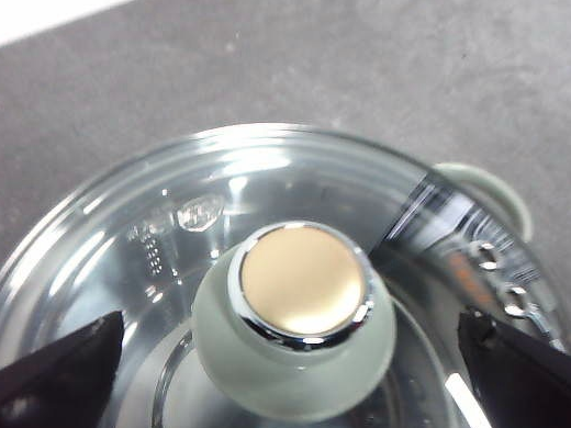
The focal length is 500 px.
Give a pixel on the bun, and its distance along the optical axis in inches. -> I can't tell, because I don't see any bun.
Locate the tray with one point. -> I can't tell, because I don't see any tray.
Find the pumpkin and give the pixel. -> I don't see the pumpkin anywhere in the frame.
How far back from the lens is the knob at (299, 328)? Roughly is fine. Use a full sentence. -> Seen from the camera, the knob at (299, 328) lies at a depth of 6 in.
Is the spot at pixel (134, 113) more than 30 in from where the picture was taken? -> no
